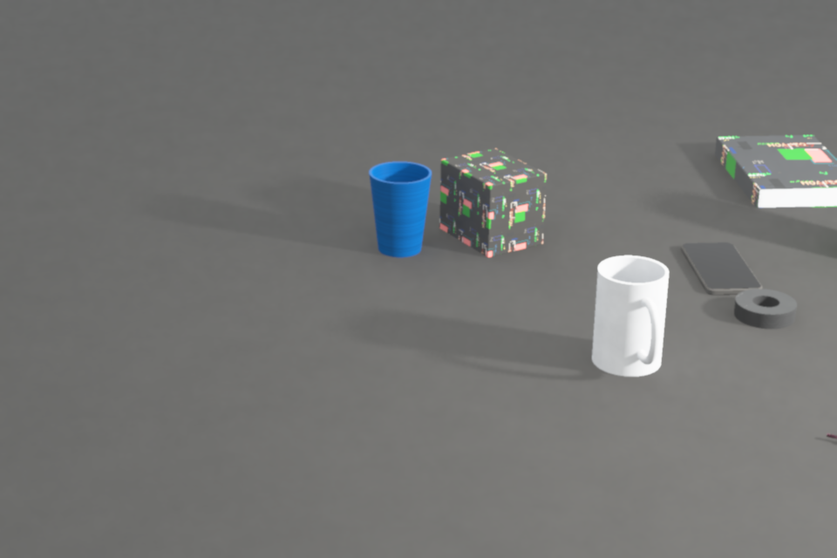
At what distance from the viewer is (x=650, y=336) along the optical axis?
165.2 centimetres

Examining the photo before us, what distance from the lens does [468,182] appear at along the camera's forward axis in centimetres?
199.5

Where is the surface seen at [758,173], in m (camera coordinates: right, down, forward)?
(0.482, -0.149, 2.205)

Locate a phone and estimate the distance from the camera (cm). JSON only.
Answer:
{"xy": [719, 268], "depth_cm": 195.5}

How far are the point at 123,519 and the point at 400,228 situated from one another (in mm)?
656

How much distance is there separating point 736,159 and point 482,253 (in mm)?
477

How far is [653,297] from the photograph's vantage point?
5.481 ft

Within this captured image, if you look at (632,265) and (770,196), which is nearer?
(632,265)

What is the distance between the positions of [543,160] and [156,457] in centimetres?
97.5

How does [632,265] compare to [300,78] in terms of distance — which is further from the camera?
[300,78]

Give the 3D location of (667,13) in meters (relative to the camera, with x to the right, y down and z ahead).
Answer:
(0.500, -0.533, 3.120)

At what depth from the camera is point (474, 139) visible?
2408 millimetres

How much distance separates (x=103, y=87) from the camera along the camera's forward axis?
2.62m

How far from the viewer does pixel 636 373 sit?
1.70 m

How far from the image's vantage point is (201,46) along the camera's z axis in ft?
9.37

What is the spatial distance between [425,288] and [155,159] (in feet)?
1.95

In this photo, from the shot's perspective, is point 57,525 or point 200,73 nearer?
point 57,525

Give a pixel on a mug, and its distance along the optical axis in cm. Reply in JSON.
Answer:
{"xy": [629, 316], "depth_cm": 167.5}

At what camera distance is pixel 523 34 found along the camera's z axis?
296.3 cm
